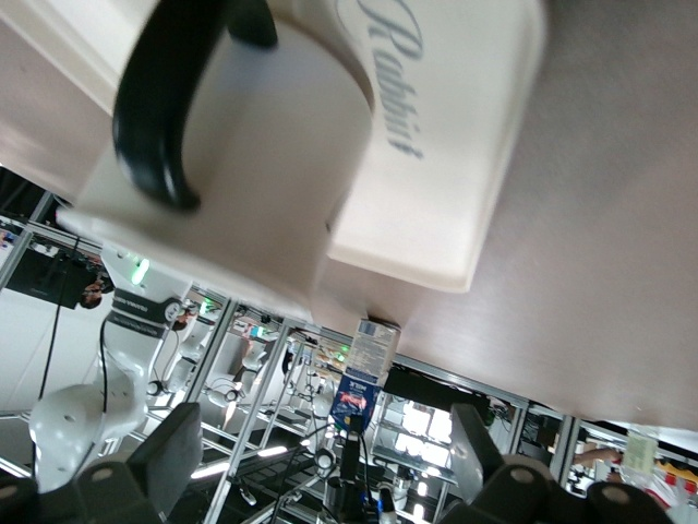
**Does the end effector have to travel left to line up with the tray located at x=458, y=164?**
no

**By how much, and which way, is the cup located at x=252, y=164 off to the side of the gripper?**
2.0 cm left, roughly.

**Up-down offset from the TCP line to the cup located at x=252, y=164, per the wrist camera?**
The cup located at x=252, y=164 is 9.6 cm up.

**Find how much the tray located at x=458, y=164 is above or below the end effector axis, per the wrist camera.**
Target offset 10.6 cm up.

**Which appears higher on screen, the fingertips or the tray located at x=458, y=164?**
In the photo, the tray located at x=458, y=164 appears higher than the fingertips.

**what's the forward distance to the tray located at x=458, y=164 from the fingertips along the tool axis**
3.5 cm in the pointing direction.

